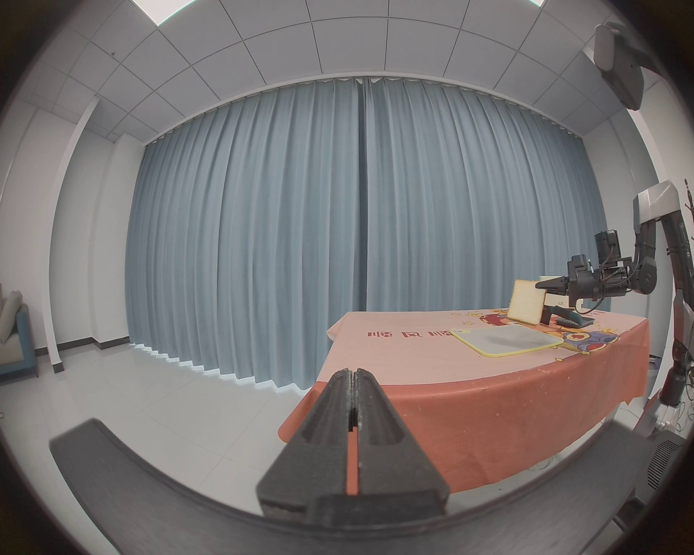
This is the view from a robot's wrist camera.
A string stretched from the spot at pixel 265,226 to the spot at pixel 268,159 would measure 0.6 m.
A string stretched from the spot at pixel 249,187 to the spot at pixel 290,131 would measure 0.6 m.
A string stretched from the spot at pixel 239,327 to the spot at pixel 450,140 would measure 2.4 m.
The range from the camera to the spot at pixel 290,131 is 1.3 m.
